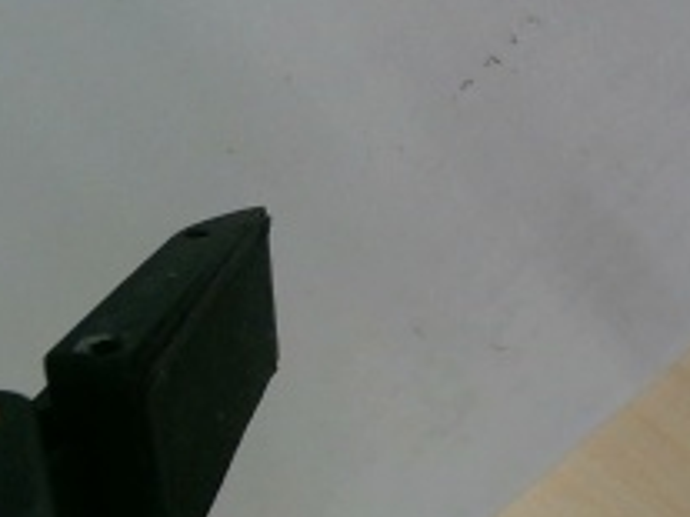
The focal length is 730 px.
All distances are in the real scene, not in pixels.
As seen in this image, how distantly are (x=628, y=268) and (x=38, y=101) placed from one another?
0.656ft

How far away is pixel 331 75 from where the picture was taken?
0.23 metres

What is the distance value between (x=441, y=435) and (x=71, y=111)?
6.38 inches

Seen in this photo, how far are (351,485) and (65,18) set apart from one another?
7.10 inches

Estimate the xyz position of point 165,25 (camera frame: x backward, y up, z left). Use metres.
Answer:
(-0.239, 0.075, 0.056)

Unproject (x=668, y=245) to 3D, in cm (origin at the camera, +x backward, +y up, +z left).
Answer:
(-22.7, 0.4, -10.7)

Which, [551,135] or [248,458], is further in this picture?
[248,458]

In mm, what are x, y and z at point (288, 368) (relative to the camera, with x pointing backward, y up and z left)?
(-254, -37, 18)

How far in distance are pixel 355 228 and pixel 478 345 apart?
5.7 centimetres

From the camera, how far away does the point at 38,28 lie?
0.24m

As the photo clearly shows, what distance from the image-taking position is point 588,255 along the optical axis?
0.23 metres

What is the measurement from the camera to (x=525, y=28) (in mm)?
222

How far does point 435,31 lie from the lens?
22.6cm

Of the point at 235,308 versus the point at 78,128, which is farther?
the point at 78,128

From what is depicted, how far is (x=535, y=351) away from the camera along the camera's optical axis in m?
0.24

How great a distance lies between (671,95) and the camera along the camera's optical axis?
0.716 ft

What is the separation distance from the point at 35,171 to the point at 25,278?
1.41 inches

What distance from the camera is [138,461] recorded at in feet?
0.24

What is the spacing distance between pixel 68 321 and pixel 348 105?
0.390 feet

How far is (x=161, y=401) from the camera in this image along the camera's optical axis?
0.240ft

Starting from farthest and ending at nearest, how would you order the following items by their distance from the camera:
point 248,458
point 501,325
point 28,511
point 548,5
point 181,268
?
point 248,458
point 501,325
point 548,5
point 181,268
point 28,511

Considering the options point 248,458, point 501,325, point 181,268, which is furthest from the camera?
point 248,458

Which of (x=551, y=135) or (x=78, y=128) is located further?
(x=78, y=128)
